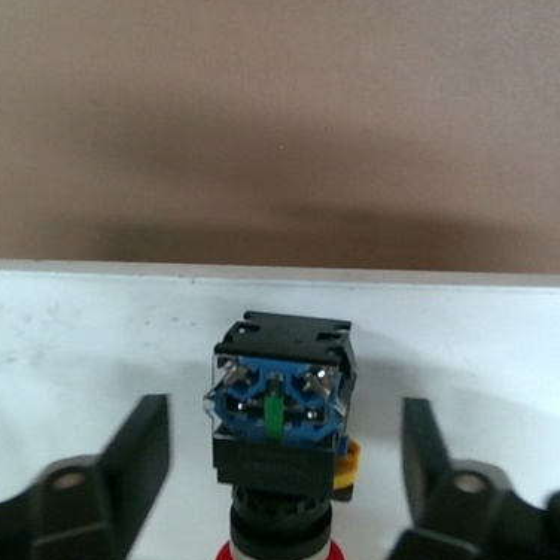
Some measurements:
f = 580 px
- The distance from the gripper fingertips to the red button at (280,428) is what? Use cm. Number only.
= 1.6
